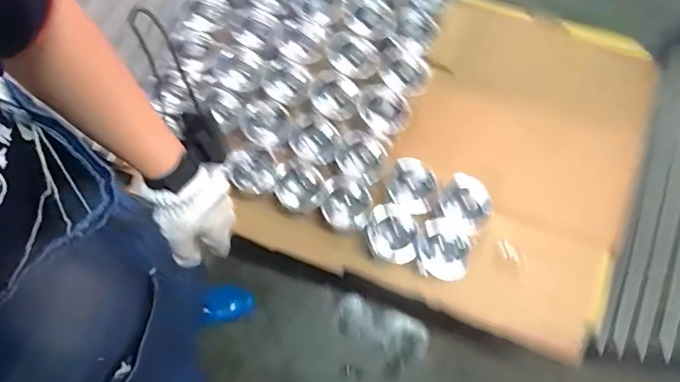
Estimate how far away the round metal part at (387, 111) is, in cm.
92.6
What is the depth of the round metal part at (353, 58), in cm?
95.1
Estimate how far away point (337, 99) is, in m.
0.902
